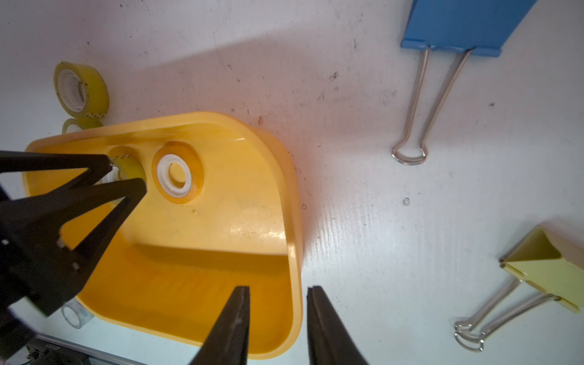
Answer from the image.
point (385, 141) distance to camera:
148 millimetres
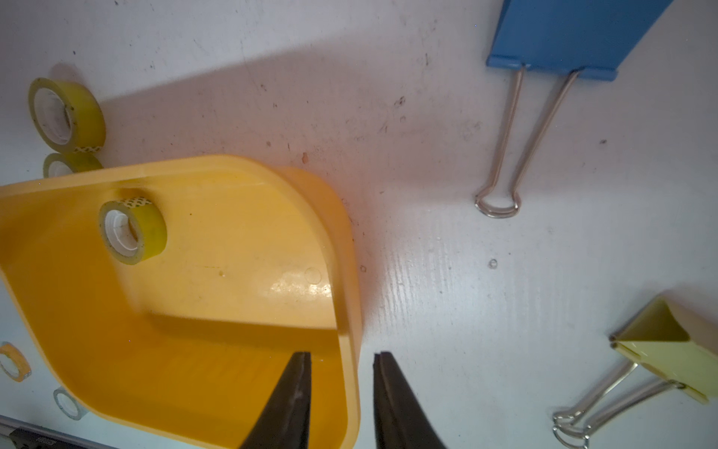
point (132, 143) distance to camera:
195 millimetres
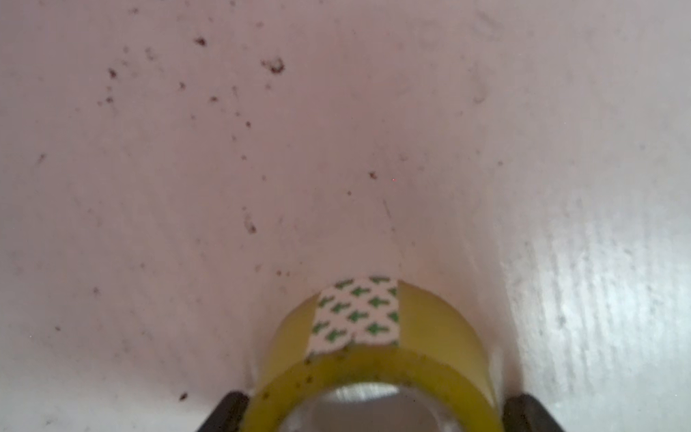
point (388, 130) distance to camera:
78 millimetres
